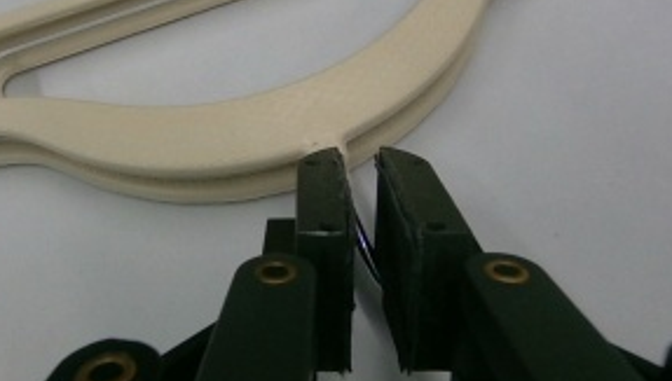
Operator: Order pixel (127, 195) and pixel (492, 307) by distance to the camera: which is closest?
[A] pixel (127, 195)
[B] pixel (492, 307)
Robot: B
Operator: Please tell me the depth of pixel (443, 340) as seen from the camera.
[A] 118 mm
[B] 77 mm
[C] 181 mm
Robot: B
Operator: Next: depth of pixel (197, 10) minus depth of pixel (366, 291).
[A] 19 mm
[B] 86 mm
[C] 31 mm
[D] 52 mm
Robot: D
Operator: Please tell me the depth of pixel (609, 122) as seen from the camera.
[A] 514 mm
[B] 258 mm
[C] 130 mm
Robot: C
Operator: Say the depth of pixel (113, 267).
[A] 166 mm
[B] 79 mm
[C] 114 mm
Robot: C
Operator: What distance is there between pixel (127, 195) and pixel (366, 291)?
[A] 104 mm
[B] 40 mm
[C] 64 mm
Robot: C
